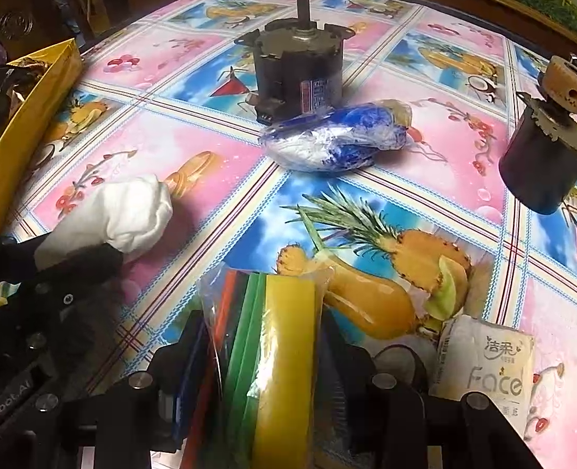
<question>Give me the depth of the spot at x=206, y=321.
A. 11.1 centimetres B. 5.3 centimetres</question>
<answer>A</answer>
<question>I'm wondering how far the spot at x=527, y=145 is from the tissue pack at x=483, y=366.
A. 13.8 centimetres B. 8.8 centimetres</question>
<answer>A</answer>
<question>How far into the scene is the spot at x=495, y=234, counting from the camera?
A. 8.5 centimetres B. 16.3 centimetres</question>
<answer>B</answer>
